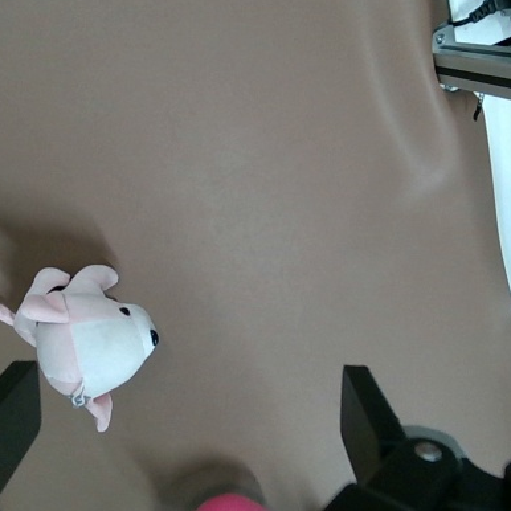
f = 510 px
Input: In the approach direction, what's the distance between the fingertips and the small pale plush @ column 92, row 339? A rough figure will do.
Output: 11 inches ahead.
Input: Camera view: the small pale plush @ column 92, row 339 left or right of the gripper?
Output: For the small pale plush @ column 92, row 339, it's left.
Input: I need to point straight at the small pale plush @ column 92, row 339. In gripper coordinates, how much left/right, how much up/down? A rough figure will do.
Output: Move 4 inches left and 3 inches down.
